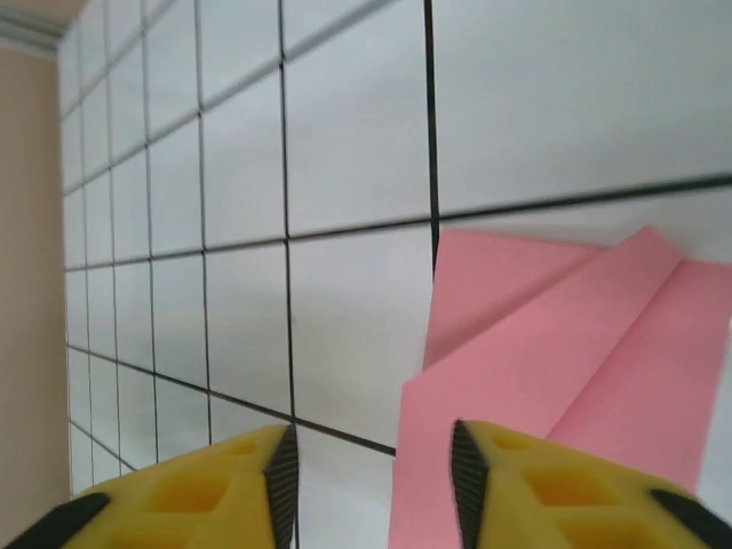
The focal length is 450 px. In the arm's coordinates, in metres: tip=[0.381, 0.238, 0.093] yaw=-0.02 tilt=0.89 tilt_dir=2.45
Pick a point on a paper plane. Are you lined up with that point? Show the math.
Paper plane: at (572, 366)
Where the gripper would land if lowered straight down: (545, 386)
Error right in the picture ≈ 0.009 m
Error up in the picture ≈ 0.007 m
Picture right, in the arm's axes = (cos(yaw), sin(yaw)) = (cos(-0.02), sin(-0.02)) = (1.000, -0.020)
Picture up, in the arm's axes = (-sin(yaw), cos(yaw)) = (0.020, 1.000)
Move = error right × picture right + error up × picture up = 0.009 × (1.000, -0.020) + 0.007 × (0.020, 1.000) = (0.009, 0.007) m
New position = tip + move = (0.381, 0.238) + (0.009, 0.007) = (0.390, 0.245) m
Distance to move = √(0.009² + 0.007²) = 0.011 m
Lined up (within 0.02 m)? 0.011 < 0.02, so yes
